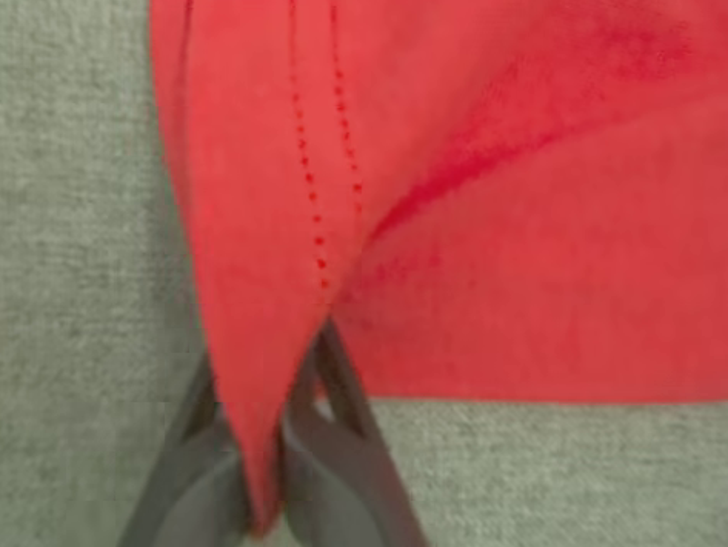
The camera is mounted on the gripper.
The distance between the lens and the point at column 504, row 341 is 4.1 inches.
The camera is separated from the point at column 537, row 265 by 4.1 inches.
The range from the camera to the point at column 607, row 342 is 4.3 inches.
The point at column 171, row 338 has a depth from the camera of 3.4 inches.
